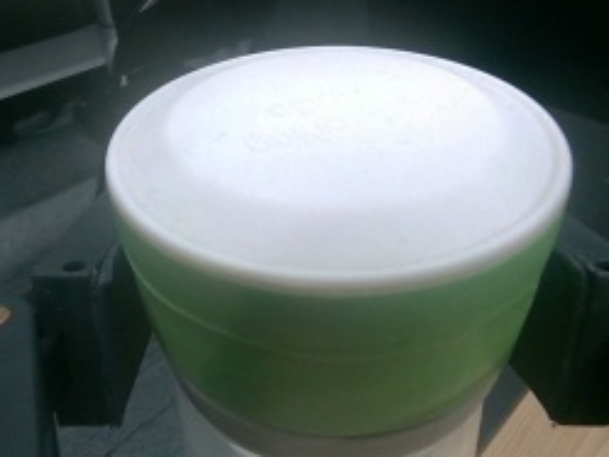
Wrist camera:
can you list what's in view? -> there's a round green container with a white lid, two dark gripper jaws, a bit of light wood and a dark blurry background.
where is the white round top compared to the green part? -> the white round top is on top of the green part.
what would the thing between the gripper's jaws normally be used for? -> holding and storing something
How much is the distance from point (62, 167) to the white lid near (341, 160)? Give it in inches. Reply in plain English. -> It comes to 75.8 inches.
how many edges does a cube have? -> 12 edges
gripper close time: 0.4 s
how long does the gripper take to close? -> the gripper takes 0.4 s to close.
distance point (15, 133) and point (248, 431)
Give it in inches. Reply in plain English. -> 86.1 inches or so.
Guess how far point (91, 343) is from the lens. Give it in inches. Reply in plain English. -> Around 3.0 inches.
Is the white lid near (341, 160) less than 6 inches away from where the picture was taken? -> Yes
